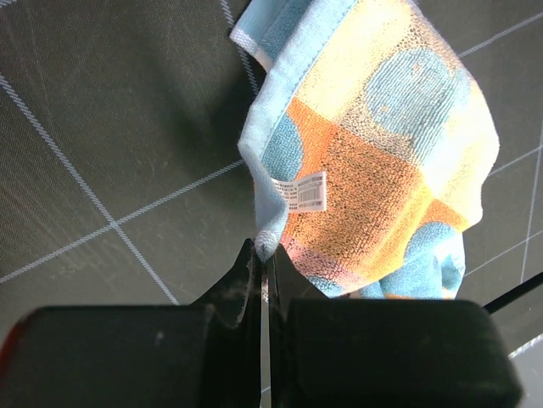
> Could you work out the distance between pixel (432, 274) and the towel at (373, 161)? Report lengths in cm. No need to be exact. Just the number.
12
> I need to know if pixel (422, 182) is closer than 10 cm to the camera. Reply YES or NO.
NO
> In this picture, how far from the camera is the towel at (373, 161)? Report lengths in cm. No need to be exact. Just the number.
17
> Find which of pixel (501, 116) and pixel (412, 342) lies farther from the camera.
pixel (501, 116)
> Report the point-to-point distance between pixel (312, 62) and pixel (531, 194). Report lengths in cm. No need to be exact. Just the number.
28
